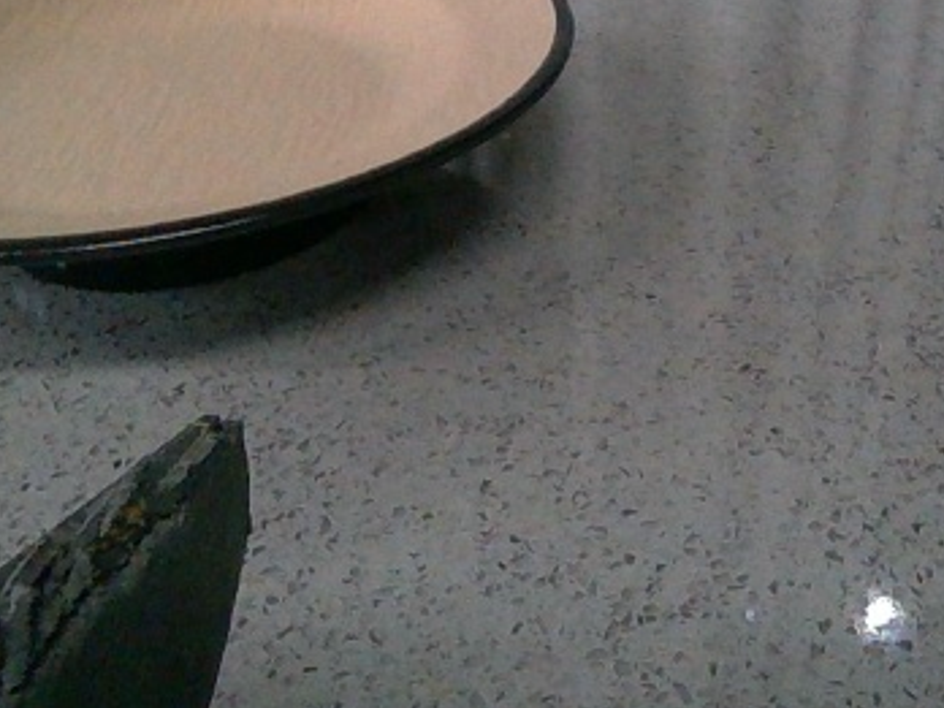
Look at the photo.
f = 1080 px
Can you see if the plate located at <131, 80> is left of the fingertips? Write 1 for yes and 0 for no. 1
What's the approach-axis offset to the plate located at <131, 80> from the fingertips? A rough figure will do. 9 in.
